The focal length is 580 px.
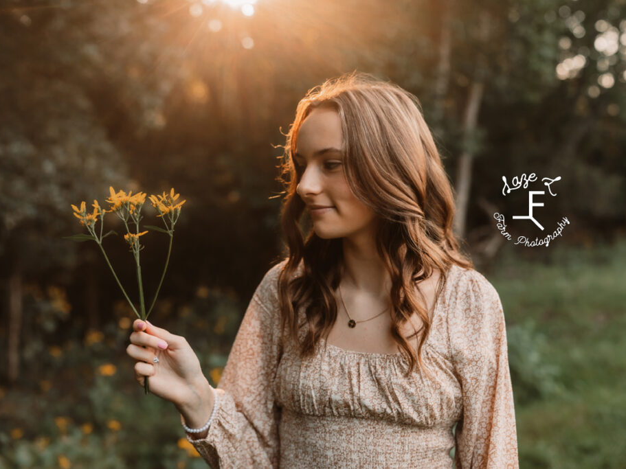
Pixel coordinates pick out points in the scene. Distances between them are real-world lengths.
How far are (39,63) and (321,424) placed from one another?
384cm

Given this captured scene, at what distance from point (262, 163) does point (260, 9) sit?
82.5 inches

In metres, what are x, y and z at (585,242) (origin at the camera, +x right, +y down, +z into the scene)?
(6.38, 0.18, 13.50)

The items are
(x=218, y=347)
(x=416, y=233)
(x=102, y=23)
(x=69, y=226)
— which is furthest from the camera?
(x=218, y=347)

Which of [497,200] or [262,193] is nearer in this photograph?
[262,193]

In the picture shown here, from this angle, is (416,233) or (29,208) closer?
(416,233)

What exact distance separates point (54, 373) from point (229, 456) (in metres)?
5.07

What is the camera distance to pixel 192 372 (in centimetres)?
138

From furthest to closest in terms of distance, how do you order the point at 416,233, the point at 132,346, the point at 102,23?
the point at 102,23
the point at 416,233
the point at 132,346

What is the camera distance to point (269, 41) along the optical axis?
15.8 ft

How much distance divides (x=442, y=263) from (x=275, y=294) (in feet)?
1.59

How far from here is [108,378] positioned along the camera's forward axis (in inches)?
208

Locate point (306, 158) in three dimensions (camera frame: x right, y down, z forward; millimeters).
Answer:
(-16, -199, 1502)

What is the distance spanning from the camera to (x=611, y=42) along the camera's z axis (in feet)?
29.7

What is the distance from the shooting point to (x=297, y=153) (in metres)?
1.54

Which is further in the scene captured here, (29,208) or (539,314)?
(539,314)

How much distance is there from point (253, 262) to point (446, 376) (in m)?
6.62

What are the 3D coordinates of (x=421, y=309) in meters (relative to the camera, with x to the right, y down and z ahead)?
(0.28, 0.20, 1.50)

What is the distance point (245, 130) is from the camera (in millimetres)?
6375

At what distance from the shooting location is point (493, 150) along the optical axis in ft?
34.4

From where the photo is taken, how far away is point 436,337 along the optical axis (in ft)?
4.88

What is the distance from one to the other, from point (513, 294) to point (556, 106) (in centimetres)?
474

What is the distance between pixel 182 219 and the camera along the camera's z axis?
272 inches
